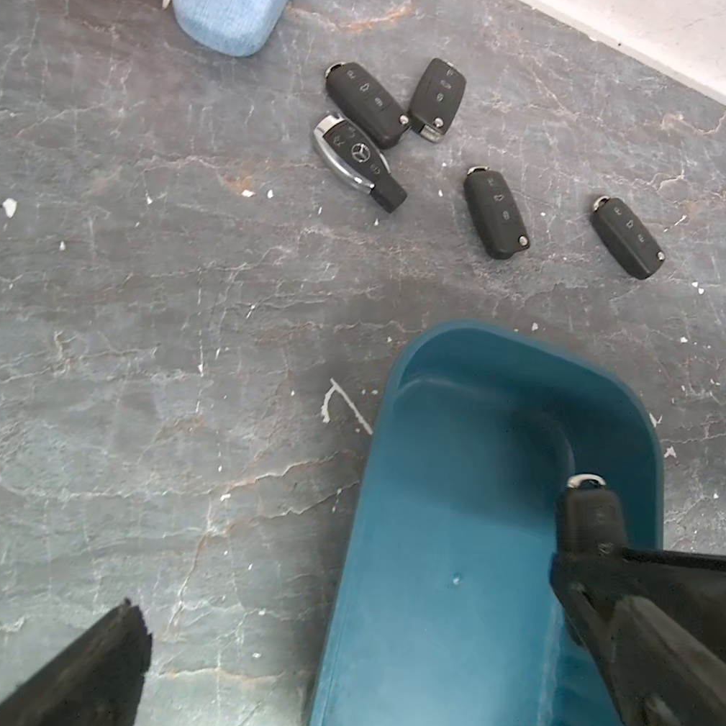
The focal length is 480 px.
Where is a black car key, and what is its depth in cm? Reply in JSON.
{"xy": [359, 95], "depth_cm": 33.8}
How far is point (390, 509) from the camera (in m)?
0.287
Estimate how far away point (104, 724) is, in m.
0.084
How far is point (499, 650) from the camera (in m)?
0.283
